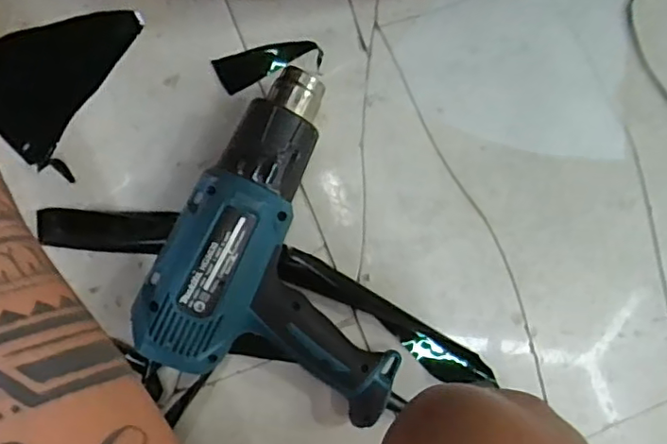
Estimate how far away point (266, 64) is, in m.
0.45
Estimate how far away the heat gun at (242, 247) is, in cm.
43.7
